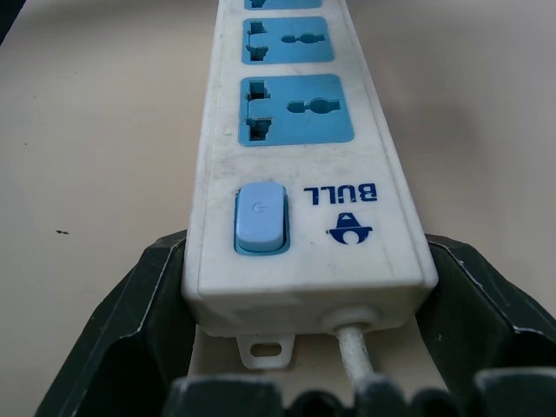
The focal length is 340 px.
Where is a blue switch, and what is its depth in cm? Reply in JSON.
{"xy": [260, 217], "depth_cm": 7.5}
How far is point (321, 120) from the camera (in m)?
0.097
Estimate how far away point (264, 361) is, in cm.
8.9
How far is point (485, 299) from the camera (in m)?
0.063
